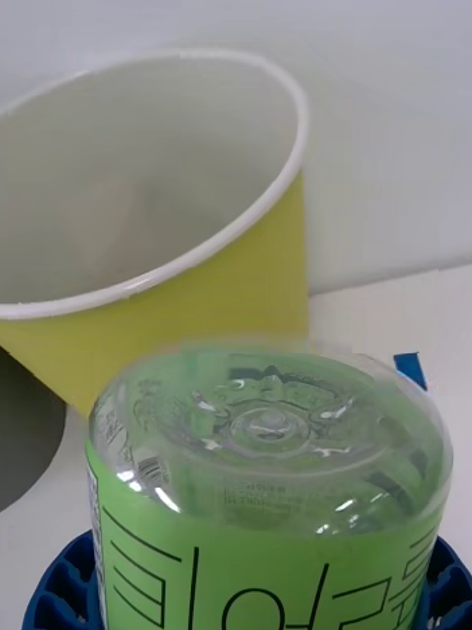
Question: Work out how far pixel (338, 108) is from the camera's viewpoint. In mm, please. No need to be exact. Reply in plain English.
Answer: Measured from the camera, pixel (338, 108) is 360 millimeters away.

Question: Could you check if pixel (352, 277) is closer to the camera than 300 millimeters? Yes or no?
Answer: No

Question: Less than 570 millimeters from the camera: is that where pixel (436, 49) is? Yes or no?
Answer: Yes

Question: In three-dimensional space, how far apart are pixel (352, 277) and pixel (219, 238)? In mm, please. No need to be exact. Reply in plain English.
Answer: Pixel (219, 238) lies at a distance from pixel (352, 277) of about 300 millimeters.

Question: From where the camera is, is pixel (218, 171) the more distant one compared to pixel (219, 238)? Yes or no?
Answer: Yes

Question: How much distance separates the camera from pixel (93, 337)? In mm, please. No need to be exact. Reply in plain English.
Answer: Pixel (93, 337) lies at roughly 210 millimeters from the camera.

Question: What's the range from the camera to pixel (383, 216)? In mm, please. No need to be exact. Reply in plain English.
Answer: In camera coordinates, pixel (383, 216) has a depth of 430 millimeters.

